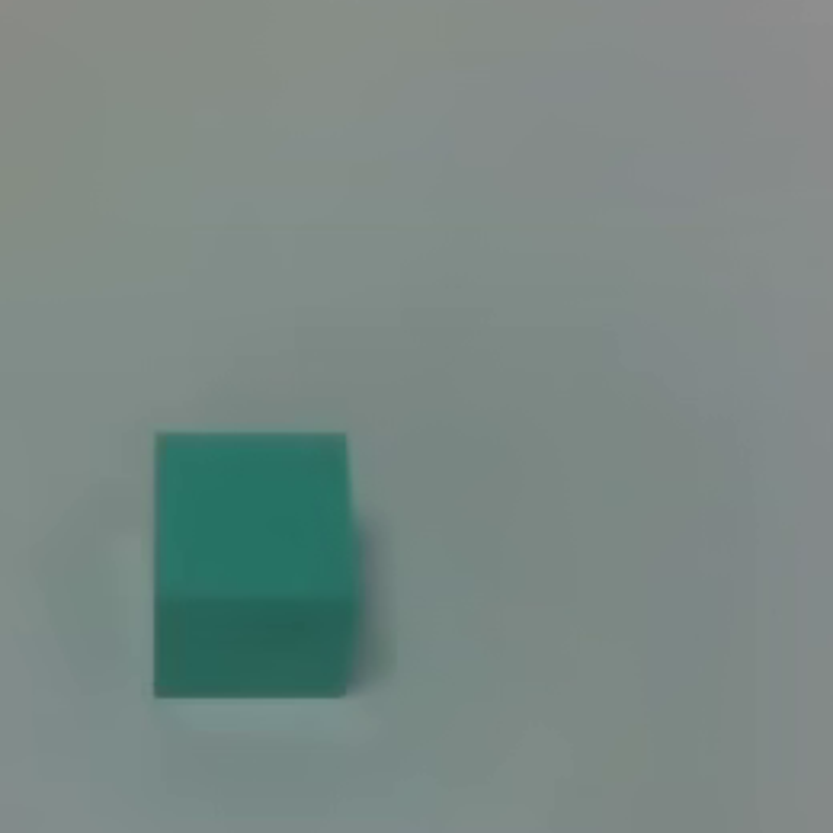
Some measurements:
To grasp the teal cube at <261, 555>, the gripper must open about 4 centimetres.
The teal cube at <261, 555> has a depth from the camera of 39 centimetres.
